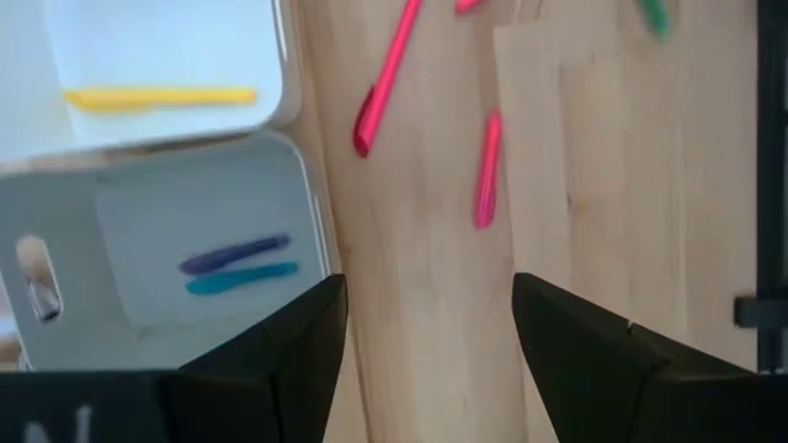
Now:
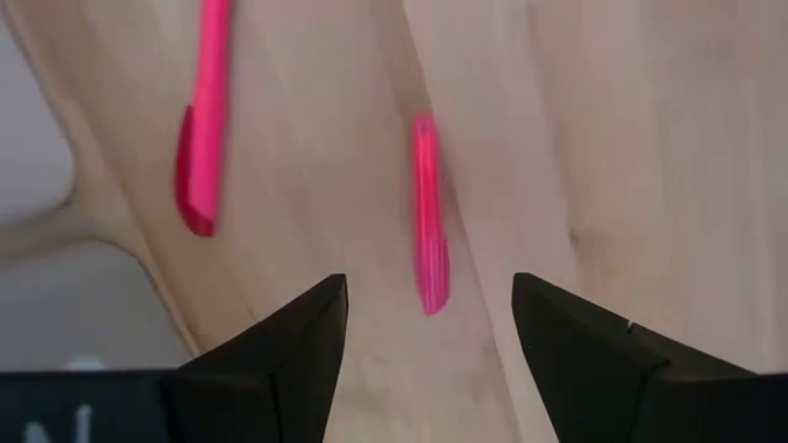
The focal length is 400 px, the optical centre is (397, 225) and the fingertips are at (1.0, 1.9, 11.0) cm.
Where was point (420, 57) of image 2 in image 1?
[499, 83]
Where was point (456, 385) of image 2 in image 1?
[483, 283]
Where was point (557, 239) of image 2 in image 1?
[559, 200]
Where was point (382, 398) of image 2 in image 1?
[436, 283]
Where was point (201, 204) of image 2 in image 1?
[366, 137]
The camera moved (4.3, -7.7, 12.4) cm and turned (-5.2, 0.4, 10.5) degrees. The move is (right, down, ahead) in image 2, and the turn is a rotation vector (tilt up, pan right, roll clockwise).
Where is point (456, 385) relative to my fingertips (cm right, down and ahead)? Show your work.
Match in image 1: (483, 283)
Lens distortion: small
Without the rotation = (483, 283) rotated by (5.2, -0.4, -10.5) degrees = (485, 230)
Parallax in y = 230 - 385 = -155 px
Pixels from centre = 230 - 225 = 5 px
Depth = (focal length × move down - pixels from centre × move ahead) / parallax = (400 × (-7.7) - 5 × 12.4) / (-155) = (-3080 - 62) / (-155) = -3142 / (-155) = 20.3 cm
Right of the camera = (x - centre x) × depth / focal length = (456 - 397) × 20.3 / 400 = 3.0 cm
Down from the camera = (y - centre y) × depth / focal length = (385 - 225) × 20.3 / 400 = 8.1 cm
Offset = (right, down, depth) - fingertips = (3.0, 8.1, 20.3) - (1.0, 1.9, 11.0) = (2.0, 6.2, 9.3) cm
Would the fingertips close on that exact spot? no
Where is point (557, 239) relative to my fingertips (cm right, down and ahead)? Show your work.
Match in image 1: (559, 200)
Lens distortion: small
Without the rotation = (559, 200) rotated by (5.2, -0.4, -10.5) degrees = (547, 134)
Parallax in y = 134 - 239 = -105 px
Pixels from centre = 134 - 225 = -91 px
Depth = (focal length × move down - pixels from centre × move ahead) / parallax = (400 × (-7.7) - (-91) × 12.4) / (-105) = (-3080 - (-1128.4)) / (-105) = -1951.6 / (-105) = 18.6 cm
Right of the camera = (x - centre x) × depth / focal length = (557 - 397) × 18.6 / 400 = 7.4 cm
Down from the camera = (y - centre y) × depth / focal length = (239 - 225) × 18.6 / 400 = 0.7 cm
Offset = (right, down, depth) - fingertips = (7.4, 0.7, 18.6) - (1.0, 1.9, 11.0) = (6.4, -1.2, 7.6) cm
Would the fingertips close on that exact spot? no
